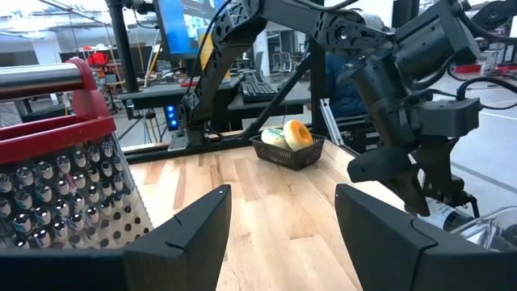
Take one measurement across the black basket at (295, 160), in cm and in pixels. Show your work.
Physical size ≈ 15.4 cm
Edge pixels: (256, 153), (322, 151)
Apparent size = √((322 − 256)² + (153 − 151)²) = 66 px
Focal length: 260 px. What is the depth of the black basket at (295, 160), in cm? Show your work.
Depth = focal length × physical size / apparent size = 260 × 15.4 / 66 = 60.7 cm
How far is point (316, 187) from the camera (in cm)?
49.3
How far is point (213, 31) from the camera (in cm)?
49.8
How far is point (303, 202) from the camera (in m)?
0.445
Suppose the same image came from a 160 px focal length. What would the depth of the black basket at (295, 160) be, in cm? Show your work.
Depth = focal length × physical size / apparent size = 160 × 15.4 / 66 = 37.3 cm
